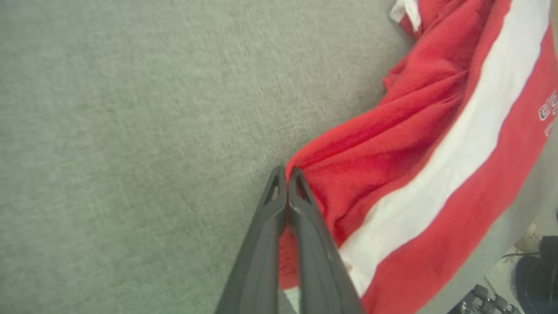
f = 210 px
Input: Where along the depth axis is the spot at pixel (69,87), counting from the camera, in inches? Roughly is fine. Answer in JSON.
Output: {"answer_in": 4}
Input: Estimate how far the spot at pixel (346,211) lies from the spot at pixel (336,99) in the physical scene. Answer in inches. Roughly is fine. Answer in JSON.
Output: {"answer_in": 3}
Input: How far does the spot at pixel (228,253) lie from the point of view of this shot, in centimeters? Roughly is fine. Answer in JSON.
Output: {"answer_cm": 10}
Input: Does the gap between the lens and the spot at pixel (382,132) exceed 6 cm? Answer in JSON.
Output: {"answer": true}
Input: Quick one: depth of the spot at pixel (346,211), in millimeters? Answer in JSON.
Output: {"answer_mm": 113}
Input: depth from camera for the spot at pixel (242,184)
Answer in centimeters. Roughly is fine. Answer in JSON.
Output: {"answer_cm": 11}
